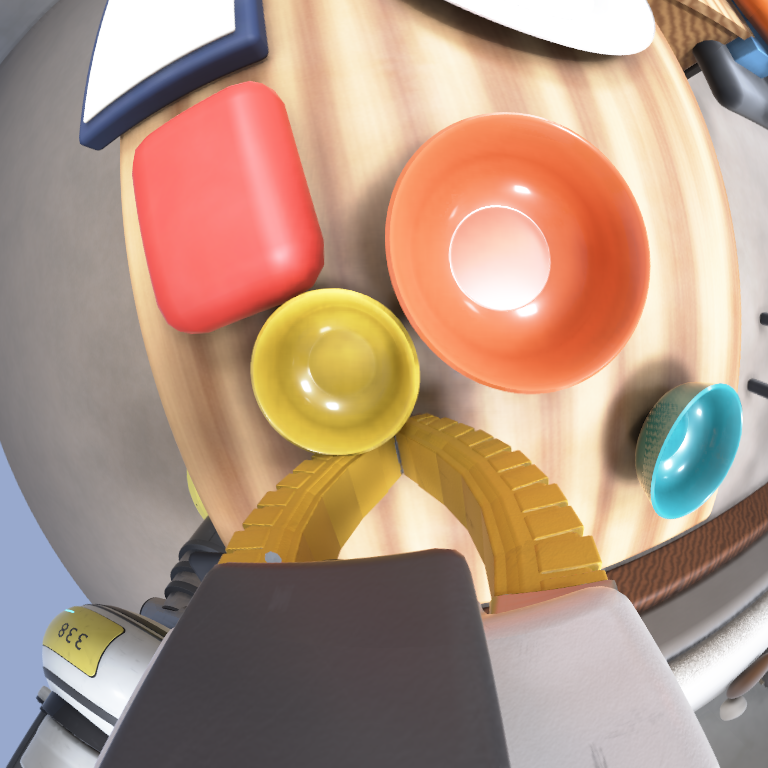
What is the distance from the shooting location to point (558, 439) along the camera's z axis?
163 millimetres

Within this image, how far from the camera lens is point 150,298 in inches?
5.97

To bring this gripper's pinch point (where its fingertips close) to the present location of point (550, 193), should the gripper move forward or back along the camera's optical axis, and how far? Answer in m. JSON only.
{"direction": "back", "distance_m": 0.050}

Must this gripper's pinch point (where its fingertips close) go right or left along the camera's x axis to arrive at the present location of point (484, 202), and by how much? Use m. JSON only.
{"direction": "right", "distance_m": 0.037}

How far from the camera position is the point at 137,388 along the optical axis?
3.320 feet

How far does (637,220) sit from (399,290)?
95mm

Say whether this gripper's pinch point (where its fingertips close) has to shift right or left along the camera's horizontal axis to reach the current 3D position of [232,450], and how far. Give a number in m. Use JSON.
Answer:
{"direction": "left", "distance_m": 0.092}

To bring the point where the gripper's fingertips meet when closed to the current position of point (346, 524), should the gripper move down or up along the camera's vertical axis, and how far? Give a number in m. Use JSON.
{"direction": "down", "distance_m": 0.023}

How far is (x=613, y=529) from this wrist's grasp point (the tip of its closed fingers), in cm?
16.8

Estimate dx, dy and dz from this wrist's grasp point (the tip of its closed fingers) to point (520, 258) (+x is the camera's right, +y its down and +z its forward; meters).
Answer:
(0.054, -0.086, -0.032)

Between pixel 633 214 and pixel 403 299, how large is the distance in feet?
0.312

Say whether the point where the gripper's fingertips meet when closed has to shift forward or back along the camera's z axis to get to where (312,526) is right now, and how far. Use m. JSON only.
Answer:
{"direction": "back", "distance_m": 0.069}

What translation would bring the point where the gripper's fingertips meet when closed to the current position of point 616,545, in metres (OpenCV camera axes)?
(0.162, 0.087, 0.017)

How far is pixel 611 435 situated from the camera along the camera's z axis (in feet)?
0.530

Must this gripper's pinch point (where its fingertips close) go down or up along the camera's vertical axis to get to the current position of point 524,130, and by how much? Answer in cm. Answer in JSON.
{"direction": "up", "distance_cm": 12.1}

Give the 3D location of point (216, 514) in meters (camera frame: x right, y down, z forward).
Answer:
(-0.108, 0.084, 0.187)

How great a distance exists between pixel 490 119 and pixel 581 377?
0.312 feet

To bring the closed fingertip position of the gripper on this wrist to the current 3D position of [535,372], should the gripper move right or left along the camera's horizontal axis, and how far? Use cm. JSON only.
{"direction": "right", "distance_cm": 4.9}

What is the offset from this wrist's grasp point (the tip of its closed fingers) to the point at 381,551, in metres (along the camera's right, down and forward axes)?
(-0.009, 0.071, 0.020)

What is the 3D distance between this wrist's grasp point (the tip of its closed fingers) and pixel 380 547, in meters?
0.071
